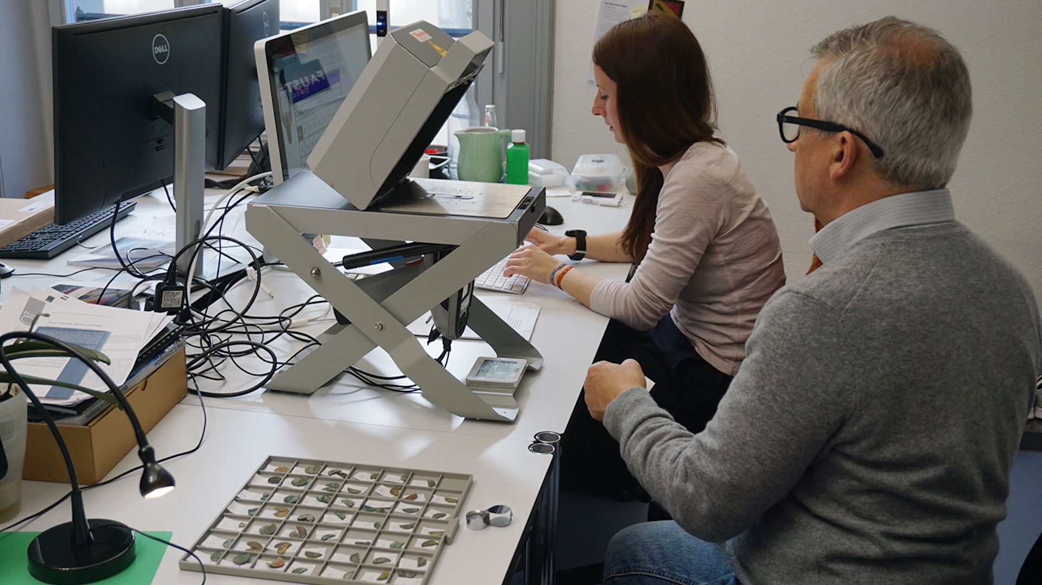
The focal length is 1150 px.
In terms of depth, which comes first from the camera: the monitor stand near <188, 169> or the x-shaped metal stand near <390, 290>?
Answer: the x-shaped metal stand
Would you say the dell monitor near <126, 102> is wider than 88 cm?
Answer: no
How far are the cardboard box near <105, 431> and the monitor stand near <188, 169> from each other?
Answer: 79 cm
